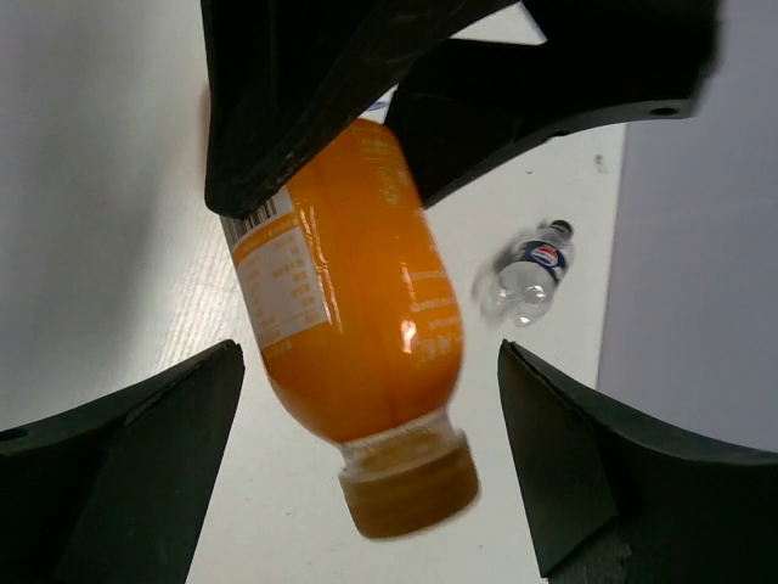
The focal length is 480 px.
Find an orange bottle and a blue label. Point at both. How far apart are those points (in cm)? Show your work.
Orange bottle: at (347, 286), depth ~ 12.2 cm
Blue label: at (543, 254), depth ~ 49.9 cm
Difference in the image plane ~ 17.8 cm
Depth difference = 49.9 - 12.2 = 37.7 cm
Total distance = sqrt(difference in the image plane**2 + depth difference**2) = sqrt(17.8**2 + 37.7**2) = 41.7 cm
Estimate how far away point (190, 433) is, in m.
0.11
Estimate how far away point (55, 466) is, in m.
0.07
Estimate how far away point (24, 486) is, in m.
0.06
